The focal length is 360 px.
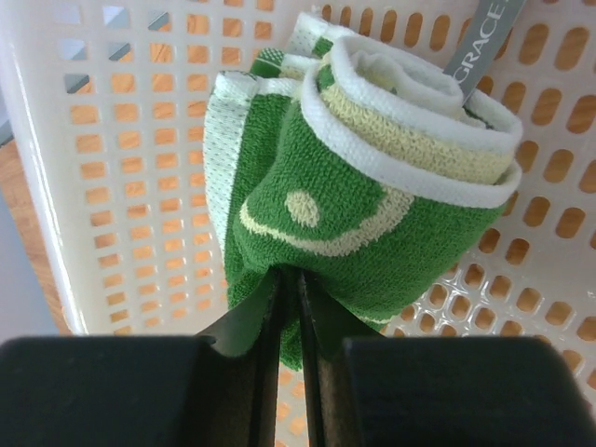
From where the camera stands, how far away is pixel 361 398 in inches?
1.32

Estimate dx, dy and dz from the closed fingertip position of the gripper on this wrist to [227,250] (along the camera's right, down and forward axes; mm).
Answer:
(-28, -8, 8)

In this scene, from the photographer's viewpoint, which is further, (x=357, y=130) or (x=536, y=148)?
(x=536, y=148)

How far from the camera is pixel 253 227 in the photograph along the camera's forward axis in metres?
0.126

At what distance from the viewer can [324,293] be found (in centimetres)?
10.7

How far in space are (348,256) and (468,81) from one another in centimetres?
7.6

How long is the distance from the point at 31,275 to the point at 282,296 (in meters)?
0.867

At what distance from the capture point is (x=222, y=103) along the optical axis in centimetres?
13.9

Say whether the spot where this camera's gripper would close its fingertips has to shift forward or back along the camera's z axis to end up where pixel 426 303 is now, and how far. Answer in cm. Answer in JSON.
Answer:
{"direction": "forward", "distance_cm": 2.0}

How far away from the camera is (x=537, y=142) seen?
0.124 metres

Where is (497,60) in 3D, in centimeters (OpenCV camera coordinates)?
(7.2, -5.7, 12.6)

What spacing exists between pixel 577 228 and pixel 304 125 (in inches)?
3.91

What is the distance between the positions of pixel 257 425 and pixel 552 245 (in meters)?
0.119

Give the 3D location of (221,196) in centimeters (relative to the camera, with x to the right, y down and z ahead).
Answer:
(-3.1, -1.1, 15.2)

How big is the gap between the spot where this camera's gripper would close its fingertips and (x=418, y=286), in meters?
0.052

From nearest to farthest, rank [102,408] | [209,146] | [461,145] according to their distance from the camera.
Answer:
[102,408] < [461,145] < [209,146]

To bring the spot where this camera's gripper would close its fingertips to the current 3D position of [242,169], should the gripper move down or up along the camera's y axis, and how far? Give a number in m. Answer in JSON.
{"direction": "up", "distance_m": 0.042}

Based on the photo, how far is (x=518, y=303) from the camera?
0.140 m

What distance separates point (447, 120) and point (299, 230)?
5.3 cm

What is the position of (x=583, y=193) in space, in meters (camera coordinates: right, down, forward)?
(0.096, -0.010, 0.118)

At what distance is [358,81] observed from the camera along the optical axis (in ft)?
0.323

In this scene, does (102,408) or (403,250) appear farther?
(403,250)

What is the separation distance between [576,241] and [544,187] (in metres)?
0.021

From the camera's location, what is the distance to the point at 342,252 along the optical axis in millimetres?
115

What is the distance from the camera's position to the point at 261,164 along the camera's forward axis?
143mm

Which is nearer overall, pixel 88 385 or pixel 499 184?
pixel 88 385

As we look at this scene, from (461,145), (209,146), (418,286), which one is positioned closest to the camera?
(461,145)
